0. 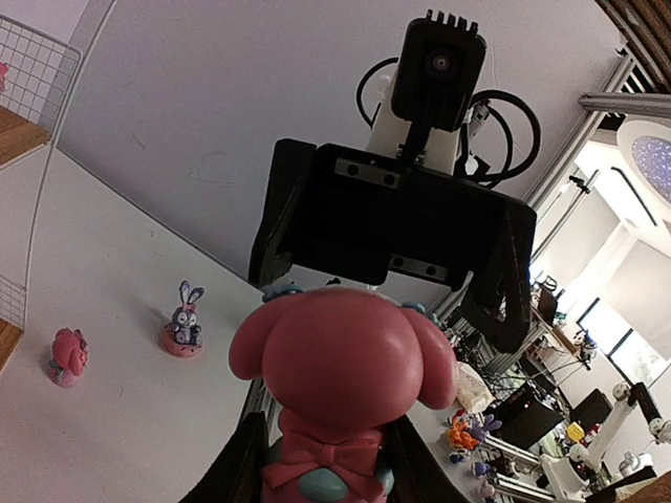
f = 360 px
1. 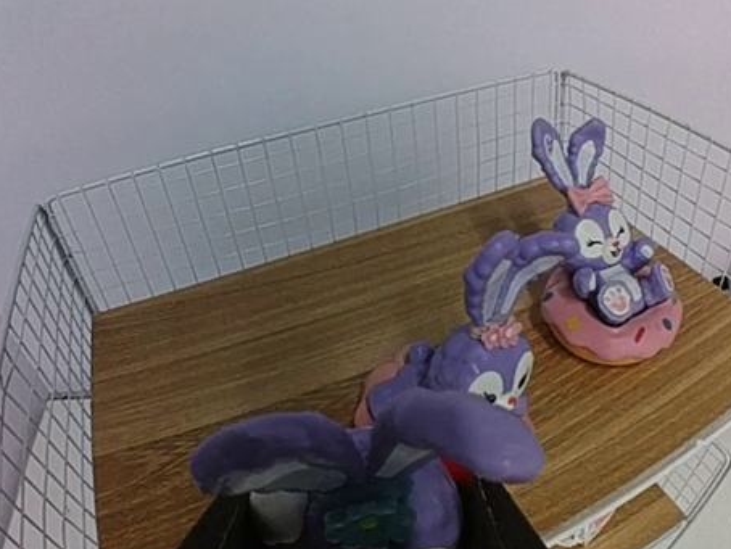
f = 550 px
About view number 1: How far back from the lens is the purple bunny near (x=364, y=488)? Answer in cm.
8 centimetres, roughly.
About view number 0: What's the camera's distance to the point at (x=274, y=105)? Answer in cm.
That's 64 centimetres.
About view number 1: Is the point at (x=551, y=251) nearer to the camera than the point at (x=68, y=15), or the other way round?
The nearer one is the point at (x=551, y=251).
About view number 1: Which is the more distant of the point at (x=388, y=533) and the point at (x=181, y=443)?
Looks like the point at (x=181, y=443).
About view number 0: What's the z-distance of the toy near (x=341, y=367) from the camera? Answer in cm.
The camera is 7 centimetres from the toy near (x=341, y=367).
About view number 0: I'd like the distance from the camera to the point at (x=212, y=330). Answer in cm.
About 54 centimetres.
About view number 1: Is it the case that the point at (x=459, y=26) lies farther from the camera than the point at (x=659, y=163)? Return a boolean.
false
